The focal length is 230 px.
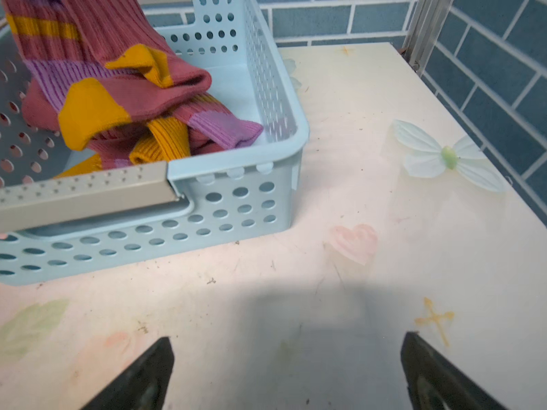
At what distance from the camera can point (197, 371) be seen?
5.13 inches

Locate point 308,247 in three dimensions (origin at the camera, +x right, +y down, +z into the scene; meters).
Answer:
(0.027, 0.030, 0.174)

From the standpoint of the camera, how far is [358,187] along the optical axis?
0.208m

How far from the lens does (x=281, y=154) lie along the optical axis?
104 mm

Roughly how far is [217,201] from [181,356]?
3.48 inches

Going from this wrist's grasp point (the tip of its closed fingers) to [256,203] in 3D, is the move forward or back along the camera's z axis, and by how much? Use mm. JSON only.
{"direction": "forward", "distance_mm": 45}

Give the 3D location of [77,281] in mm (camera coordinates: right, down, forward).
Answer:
(-137, 50, 164)

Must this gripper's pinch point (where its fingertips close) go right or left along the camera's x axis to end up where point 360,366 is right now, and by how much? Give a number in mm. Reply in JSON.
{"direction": "right", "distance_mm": 47}

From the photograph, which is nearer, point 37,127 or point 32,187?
point 32,187

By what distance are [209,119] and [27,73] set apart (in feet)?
0.528

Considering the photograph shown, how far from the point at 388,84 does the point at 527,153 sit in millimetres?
174

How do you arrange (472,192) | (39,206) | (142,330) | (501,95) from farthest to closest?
(501,95)
(472,192)
(142,330)
(39,206)

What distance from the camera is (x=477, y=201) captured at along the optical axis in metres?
0.197

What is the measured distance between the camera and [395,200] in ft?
0.650

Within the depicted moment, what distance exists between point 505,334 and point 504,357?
14 millimetres

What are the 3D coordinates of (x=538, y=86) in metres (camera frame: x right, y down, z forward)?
(0.287, -0.119, 0.244)

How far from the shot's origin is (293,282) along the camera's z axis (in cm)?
15.9

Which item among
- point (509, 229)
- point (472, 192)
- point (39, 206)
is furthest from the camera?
point (472, 192)

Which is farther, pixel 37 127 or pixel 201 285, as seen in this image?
pixel 37 127

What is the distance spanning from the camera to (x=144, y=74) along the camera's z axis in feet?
0.642

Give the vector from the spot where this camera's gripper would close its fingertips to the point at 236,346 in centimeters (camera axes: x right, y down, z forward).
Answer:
(-2.5, 2.6, 4.3)

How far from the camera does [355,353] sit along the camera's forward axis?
133 mm

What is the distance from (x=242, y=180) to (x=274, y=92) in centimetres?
8.5

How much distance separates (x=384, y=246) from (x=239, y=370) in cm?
12.7

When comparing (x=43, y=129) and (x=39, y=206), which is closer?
(x=39, y=206)

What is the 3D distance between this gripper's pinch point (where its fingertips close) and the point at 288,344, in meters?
0.051

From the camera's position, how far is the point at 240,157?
103 mm
